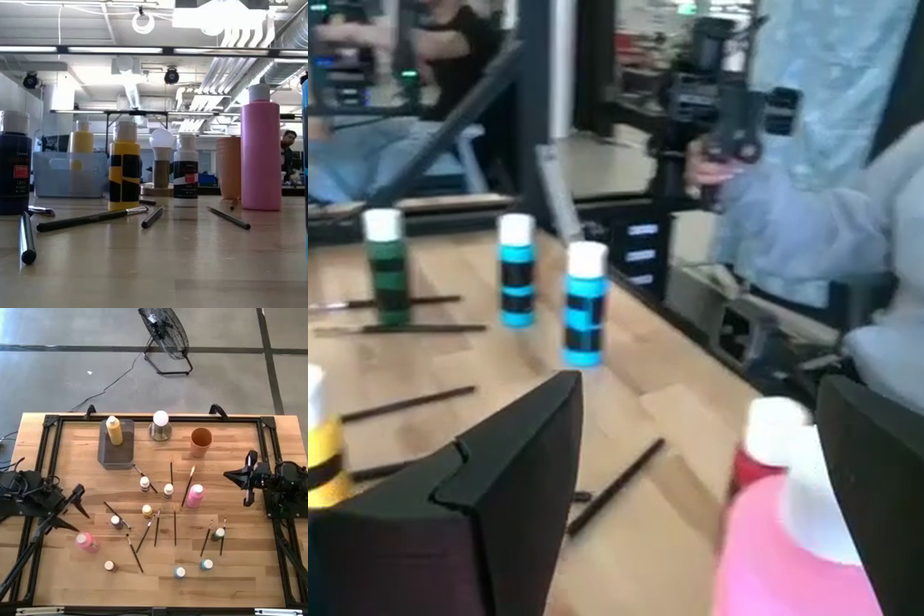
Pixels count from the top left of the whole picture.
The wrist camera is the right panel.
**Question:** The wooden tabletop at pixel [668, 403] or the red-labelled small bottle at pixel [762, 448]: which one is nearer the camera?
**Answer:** the red-labelled small bottle

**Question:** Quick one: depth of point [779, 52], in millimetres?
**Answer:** 2210 millimetres

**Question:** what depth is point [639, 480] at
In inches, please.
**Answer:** 13.6 inches

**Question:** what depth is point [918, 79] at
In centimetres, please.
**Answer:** 152.5 centimetres

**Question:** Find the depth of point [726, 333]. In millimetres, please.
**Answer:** 472 millimetres

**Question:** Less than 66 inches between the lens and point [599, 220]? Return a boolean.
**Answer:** true

